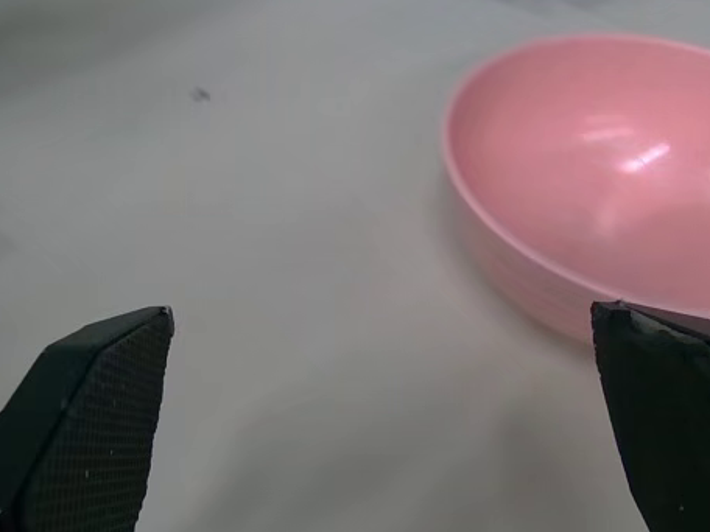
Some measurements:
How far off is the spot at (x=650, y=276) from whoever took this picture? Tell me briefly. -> The distance between the lens and the spot at (x=650, y=276) is 21.8 centimetres.
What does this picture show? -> A pink bowl sits on a pale surface, with two dark gripper fingers in the foreground.
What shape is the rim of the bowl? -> The rim of the bowl is round.
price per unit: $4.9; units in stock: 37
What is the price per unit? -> The price per unit is $4.9.
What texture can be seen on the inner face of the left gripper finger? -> It has a fine grid-like texture.
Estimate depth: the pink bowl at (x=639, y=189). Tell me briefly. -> The camera sees the pink bowl at (x=639, y=189) at a depth of 24.0 centimetres.
